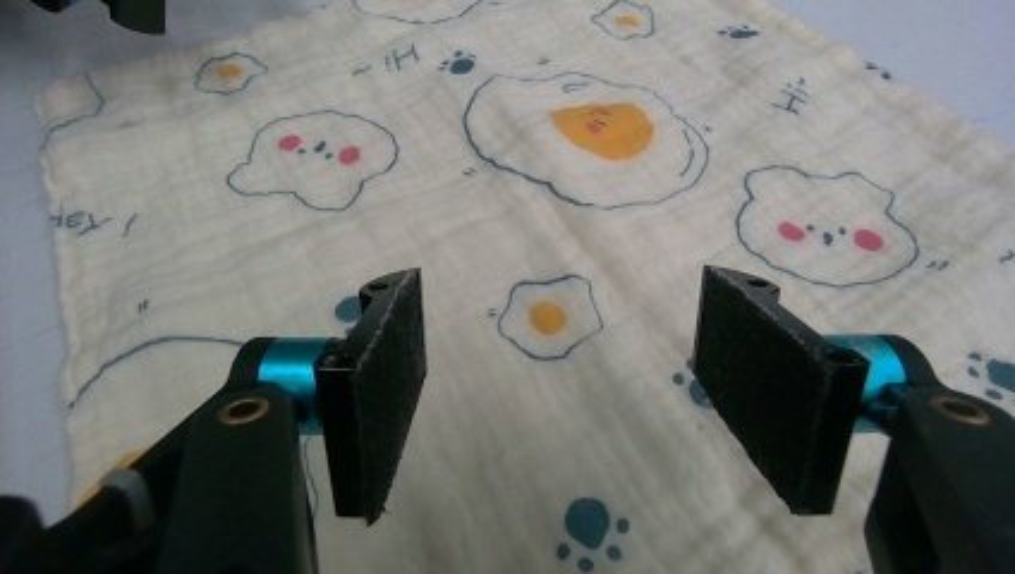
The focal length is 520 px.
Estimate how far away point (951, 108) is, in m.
0.198
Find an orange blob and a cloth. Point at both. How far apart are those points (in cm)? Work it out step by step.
Orange blob: at (606, 127), depth ≈ 19.5 cm
Cloth: at (551, 149), depth ≈ 18.9 cm
Difference across the image ≈ 2.3 cm
Depth difference = 19.5 - 18.9 = 0.6 cm
Straight-line distance = √(difference across the image² + depth difference²) = √(2.3² + 0.6²) = 2.4 cm
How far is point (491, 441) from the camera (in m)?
0.130
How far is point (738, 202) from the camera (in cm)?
17.3
